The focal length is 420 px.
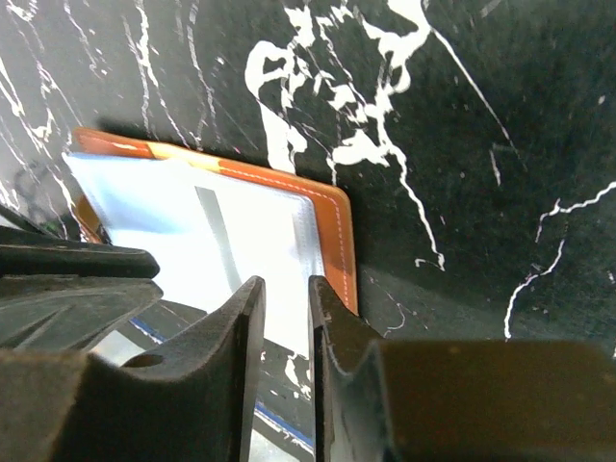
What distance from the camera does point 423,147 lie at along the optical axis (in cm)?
11.5

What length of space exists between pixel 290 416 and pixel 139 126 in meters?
0.23

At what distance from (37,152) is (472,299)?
11.33 inches

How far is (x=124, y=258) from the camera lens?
0.601ft

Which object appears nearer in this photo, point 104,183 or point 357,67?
point 357,67

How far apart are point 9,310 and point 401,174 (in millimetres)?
150

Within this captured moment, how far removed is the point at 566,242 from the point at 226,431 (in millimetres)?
97

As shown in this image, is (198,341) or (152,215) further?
(152,215)

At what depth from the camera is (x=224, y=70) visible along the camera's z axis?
0.458ft

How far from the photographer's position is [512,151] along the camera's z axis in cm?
10.2

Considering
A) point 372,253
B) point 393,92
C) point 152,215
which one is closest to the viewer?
point 393,92

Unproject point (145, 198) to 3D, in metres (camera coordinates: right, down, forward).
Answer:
(-0.078, -0.016, 0.201)

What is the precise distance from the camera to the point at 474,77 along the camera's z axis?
9.7cm

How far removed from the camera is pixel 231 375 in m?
0.10

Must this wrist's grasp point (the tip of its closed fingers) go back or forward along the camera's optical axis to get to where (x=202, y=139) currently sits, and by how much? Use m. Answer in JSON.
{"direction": "forward", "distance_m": 0.019}

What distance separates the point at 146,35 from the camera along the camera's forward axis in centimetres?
15.1

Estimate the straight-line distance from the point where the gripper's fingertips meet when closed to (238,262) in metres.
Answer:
0.05

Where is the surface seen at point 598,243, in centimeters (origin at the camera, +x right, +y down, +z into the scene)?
(7.2, 0.3, 10.3)

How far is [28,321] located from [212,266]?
81 mm

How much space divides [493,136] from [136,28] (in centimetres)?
13.0

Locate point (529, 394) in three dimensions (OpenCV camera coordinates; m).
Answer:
(0.017, 0.012, 0.031)

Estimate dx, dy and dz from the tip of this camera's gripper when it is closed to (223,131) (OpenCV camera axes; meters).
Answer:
(-0.023, -0.057, 0.009)

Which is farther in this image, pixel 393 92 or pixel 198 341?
pixel 393 92

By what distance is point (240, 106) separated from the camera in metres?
0.14

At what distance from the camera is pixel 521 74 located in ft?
0.30

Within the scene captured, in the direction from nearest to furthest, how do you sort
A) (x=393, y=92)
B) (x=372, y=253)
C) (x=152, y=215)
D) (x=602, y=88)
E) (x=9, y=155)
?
(x=602, y=88) < (x=393, y=92) < (x=372, y=253) < (x=152, y=215) < (x=9, y=155)

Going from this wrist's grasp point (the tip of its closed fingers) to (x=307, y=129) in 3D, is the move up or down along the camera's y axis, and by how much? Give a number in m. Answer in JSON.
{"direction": "up", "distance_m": 0.052}
